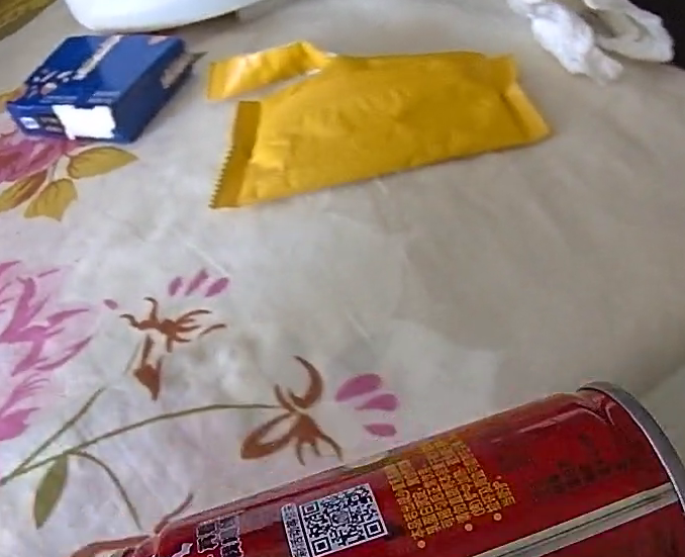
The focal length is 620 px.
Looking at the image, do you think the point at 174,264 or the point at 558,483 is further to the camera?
the point at 174,264

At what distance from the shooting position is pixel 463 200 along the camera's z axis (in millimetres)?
262

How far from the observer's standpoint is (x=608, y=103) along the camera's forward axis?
0.277m

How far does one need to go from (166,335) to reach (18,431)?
7.0 cm

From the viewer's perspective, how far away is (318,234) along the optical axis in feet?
0.890

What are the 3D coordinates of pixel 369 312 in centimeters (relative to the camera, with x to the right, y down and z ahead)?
(0.9, 1.1, 24.2)

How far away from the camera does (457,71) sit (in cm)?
28.9

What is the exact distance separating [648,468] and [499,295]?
0.477ft

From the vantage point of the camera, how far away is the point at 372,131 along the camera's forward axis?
0.282 meters

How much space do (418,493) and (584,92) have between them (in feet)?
0.780

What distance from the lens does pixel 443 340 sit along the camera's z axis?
0.228 m

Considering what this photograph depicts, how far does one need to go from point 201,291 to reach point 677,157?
0.609ft

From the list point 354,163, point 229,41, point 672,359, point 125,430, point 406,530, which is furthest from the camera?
point 229,41

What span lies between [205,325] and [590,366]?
134 mm

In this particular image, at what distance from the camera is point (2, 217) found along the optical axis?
0.345 metres

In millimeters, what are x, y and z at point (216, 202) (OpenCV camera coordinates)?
(-51, -32, 293)

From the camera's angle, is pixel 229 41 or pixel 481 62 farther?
pixel 229 41

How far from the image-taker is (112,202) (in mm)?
321

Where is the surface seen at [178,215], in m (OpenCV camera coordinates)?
(-0.069, -0.027, 0.301)

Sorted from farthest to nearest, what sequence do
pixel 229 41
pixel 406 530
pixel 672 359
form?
pixel 229 41 → pixel 672 359 → pixel 406 530

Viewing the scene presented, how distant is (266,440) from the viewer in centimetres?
22.2

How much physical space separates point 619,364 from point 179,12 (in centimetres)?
29.4

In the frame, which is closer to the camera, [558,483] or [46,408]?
[558,483]
